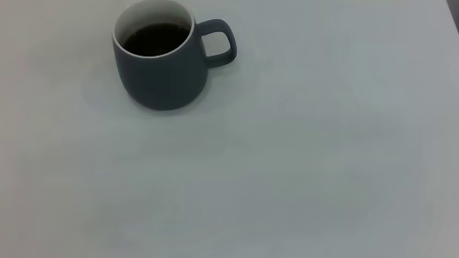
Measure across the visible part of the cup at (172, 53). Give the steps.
Actual size ≈ 10.9 cm
Endpoints: (127, 8), (204, 85)
Apparent size = √((204 − 127)² + (85 − 8)²) = 109 px
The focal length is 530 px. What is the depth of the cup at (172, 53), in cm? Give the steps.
Distance from the camera = focal length × actual size / apparent size = 530 × 10.9 / 109 = 53.0 cm
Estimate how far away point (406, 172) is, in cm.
51.6
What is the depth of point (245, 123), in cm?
54.2
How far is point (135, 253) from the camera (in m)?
0.478
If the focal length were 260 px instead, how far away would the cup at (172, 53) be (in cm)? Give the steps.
Distance from the camera = focal length × actual size / apparent size = 260 × 10.9 / 109 = 26.0 cm
